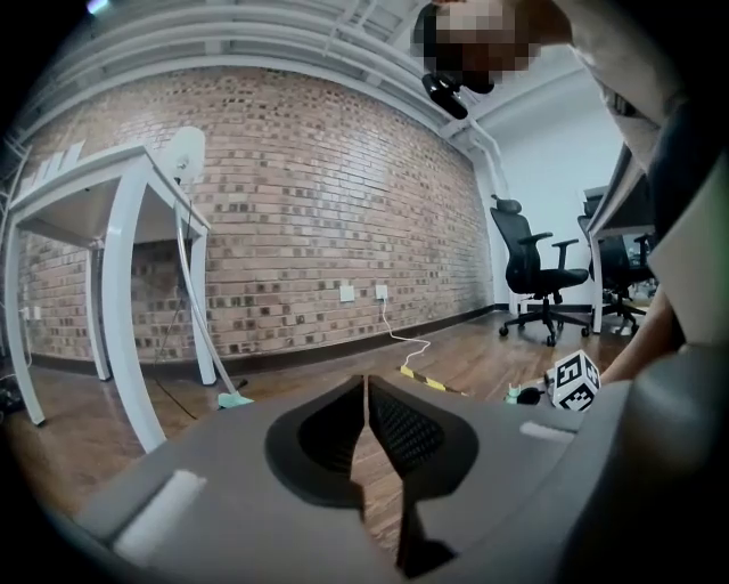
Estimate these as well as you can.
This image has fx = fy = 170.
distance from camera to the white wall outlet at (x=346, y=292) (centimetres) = 102.8
